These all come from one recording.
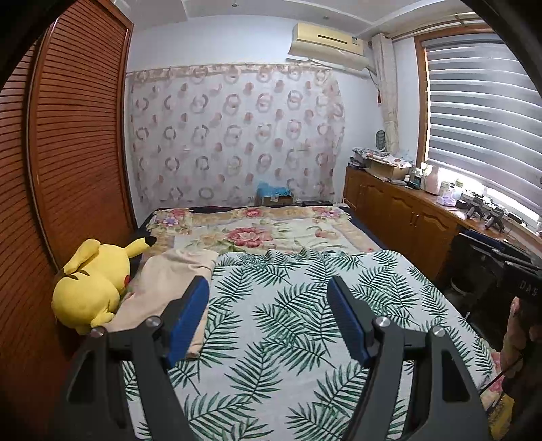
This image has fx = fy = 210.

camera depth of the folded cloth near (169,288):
0.36 meters
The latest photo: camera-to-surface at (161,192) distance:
1.99 meters
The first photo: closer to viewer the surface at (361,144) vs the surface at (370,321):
the surface at (370,321)
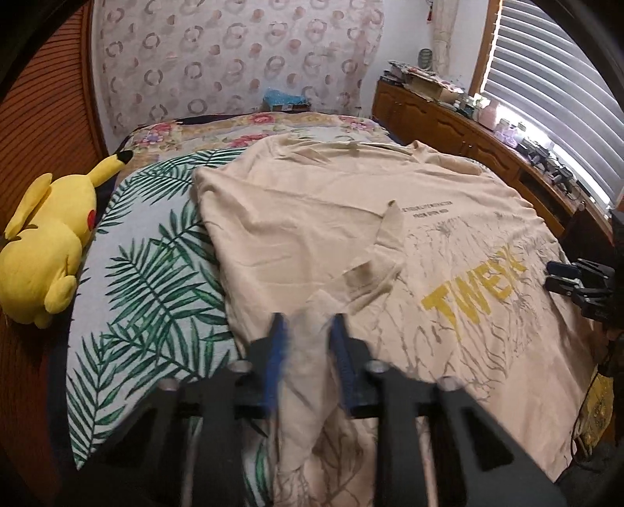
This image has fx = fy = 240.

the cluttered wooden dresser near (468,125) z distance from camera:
1.10 meters
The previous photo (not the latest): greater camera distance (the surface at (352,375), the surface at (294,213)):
the surface at (294,213)
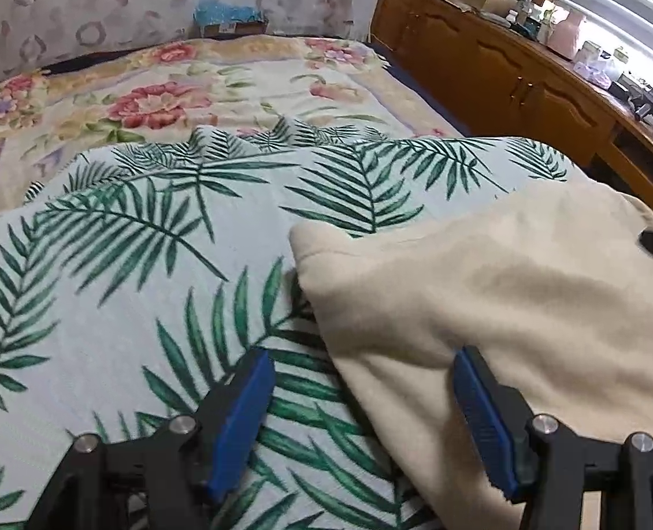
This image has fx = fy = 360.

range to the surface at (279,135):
0.66 meters
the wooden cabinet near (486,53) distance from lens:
1.20 meters
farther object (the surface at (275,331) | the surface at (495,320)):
the surface at (275,331)
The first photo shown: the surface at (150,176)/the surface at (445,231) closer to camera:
the surface at (445,231)
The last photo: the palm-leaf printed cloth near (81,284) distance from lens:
0.14 meters
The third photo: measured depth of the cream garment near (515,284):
0.13 meters
